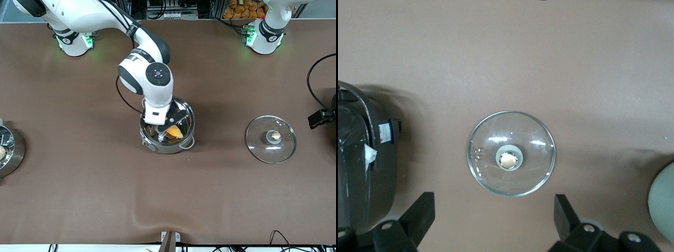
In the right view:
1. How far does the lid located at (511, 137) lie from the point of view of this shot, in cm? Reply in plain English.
The lid located at (511, 137) is at a depth of 55 cm.
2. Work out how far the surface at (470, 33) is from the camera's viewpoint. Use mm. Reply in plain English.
The surface at (470, 33) lies at roughly 530 mm from the camera.
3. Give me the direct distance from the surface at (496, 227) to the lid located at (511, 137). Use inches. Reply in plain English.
The straight-line distance between the surface at (496, 227) and the lid located at (511, 137) is 11 in.
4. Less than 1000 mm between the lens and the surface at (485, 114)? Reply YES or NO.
YES
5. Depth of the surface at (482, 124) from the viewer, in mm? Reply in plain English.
The surface at (482, 124) has a depth from the camera of 557 mm.
